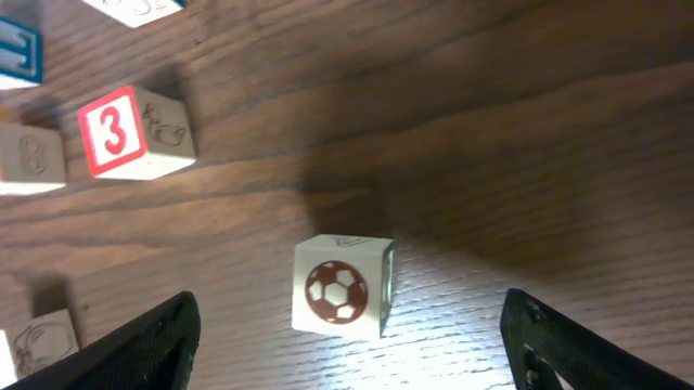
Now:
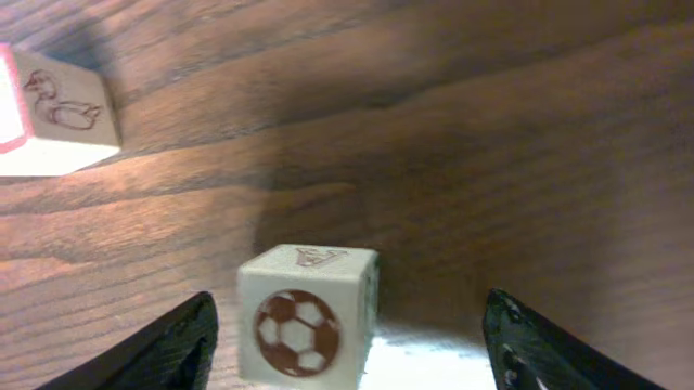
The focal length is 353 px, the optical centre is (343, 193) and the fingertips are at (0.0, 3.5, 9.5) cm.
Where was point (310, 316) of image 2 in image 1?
[347, 280]
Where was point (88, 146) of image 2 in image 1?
[176, 158]
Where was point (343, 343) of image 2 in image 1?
[369, 300]
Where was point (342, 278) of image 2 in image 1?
[370, 254]
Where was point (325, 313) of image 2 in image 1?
[357, 278]
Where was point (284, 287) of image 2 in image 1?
[328, 259]
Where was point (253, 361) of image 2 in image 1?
[304, 312]
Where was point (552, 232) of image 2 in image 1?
[532, 228]
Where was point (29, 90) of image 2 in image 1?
[145, 117]
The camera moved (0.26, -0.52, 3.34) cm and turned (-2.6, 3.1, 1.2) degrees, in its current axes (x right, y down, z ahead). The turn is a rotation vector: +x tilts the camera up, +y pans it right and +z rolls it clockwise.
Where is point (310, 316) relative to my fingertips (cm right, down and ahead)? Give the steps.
Match in image 1: (347, 280)
Lens distortion: small
Without the rotation = (347, 280) rotated by (2.6, -3.1, -1.2) degrees = (330, 263)
Shift in y = 263 - 316 = -53 px
Pixels from centre = 263 - 193 = 70 px
Depth = (focal length × move down - pixels from centre × move ahead) / shift = (353 × (-0.52) - 70 × 3.34) / (-53) = (-183.56 - 233.8) / (-53) = -417.36 / (-53) = 7.9 cm
Right of the camera = (x - centre x) × depth / focal length = (310 - 343) × 7.9 / 353 = -0.7 cm
Down from the camera = (y - centre y) × depth / focal length = (316 - 193) × 7.9 / 353 = 2.8 cm
From the fingertips = (right, down, depth) - fingertips = (-0.7, 2.8, 7.9) - (0.0, 3.5, 9.5) = (-0.7, -0.7, -1.6) cm
Between the fingers? maybe
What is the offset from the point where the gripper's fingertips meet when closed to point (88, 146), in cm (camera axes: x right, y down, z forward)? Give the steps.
Match in image 1: (176, 158)
Lens distortion: small
Without the rotation = (176, 158) rotated by (2.6, -3.1, -1.2) degrees = (150, 144)
Shift in x = 150 - 88 = 62 px
Pixels from centre = 150 - 343 = -193 px
Depth = (focal length × move right - pixels from centre × move ahead) / shift = (353 × 0.26 - (-193) × 3.34) / 62 = (91.78 - (-644.62)) / 62 = 736.4 / 62 = 11.9 cm
Right of the camera = (x - centre x) × depth / focal length = (88 - 343) × 11.9 / 353 = -8.6 cm
Down from the camera = (y - centre y) × depth / focal length = (146 - 193) × 11.9 / 353 = -1.6 cm
From the fingertips = (right, down, depth) - fingertips = (-8.6, -1.6, 11.9) - (0.0, 3.5, 9.5) = (-8.6, -5.1, 2.4) cm
Between the fingers? no
